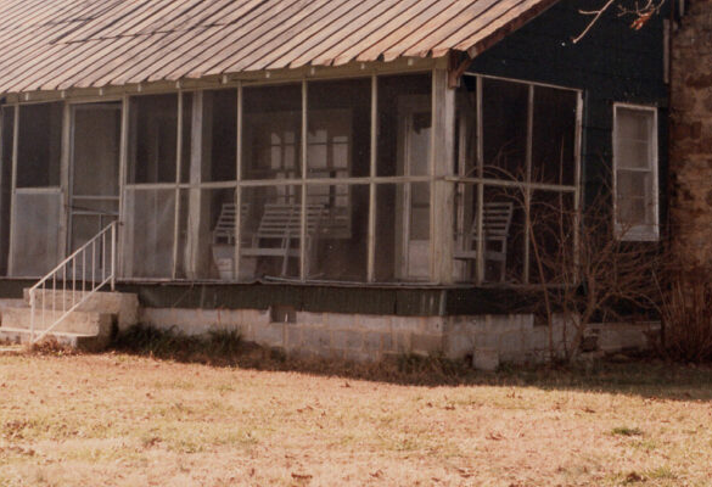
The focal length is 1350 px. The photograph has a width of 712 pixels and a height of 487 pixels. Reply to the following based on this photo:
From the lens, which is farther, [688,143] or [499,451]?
[688,143]

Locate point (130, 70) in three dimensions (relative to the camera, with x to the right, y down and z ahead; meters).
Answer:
(-2.71, -2.09, 16.27)

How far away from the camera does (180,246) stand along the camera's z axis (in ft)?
54.2

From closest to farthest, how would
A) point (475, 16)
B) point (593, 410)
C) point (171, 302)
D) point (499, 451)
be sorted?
point (499, 451) < point (593, 410) < point (475, 16) < point (171, 302)

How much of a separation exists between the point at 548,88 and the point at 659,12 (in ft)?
7.76

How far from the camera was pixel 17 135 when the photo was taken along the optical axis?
719 inches

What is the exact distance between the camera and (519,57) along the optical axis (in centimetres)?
1422

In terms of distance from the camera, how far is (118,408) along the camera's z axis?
11.2 metres

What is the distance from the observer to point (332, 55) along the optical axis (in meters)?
14.0

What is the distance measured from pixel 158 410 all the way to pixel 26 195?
8.02 metres

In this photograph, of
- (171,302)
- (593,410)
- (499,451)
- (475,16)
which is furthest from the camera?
(171,302)

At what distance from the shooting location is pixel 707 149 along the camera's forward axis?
15.8 m

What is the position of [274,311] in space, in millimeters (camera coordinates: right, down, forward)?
(-911, 755, 15181)

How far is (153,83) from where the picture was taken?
16.1 m

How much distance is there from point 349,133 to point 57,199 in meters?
3.98

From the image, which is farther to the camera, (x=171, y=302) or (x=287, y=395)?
(x=171, y=302)

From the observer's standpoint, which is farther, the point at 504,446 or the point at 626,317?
the point at 626,317

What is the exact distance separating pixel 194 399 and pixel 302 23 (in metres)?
5.50

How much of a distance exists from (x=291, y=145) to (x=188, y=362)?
402cm

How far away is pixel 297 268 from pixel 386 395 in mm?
4308

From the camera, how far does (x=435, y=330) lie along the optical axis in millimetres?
13533

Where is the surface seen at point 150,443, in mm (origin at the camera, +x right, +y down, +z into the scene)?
(-1390, 1353, 9233)

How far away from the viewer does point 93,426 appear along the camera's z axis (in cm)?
1002
